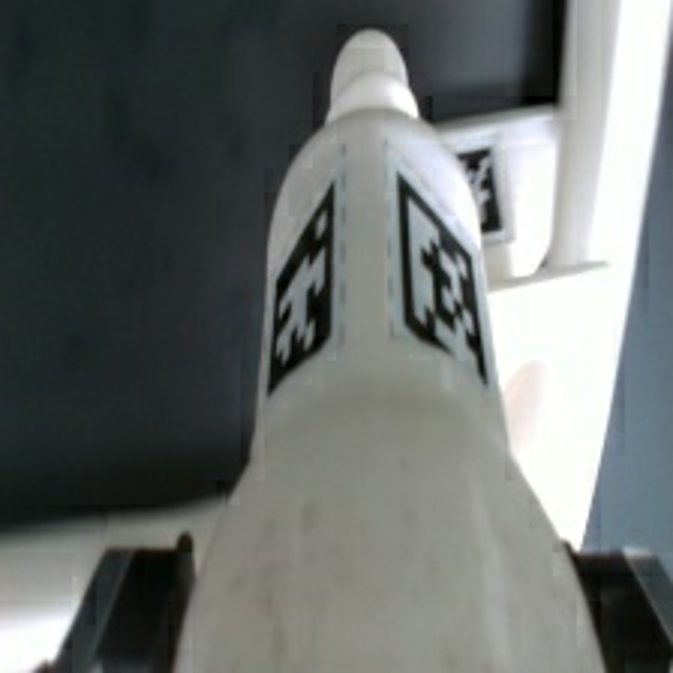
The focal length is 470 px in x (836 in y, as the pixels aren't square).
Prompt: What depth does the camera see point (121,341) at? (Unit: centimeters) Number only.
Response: 19.2

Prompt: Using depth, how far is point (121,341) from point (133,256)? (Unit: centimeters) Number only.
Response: 2.1

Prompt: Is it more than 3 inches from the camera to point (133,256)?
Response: yep

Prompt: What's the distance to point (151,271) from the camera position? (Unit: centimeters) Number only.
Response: 18.8

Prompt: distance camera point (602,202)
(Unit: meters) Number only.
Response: 0.187

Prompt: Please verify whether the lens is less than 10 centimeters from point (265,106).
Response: nope

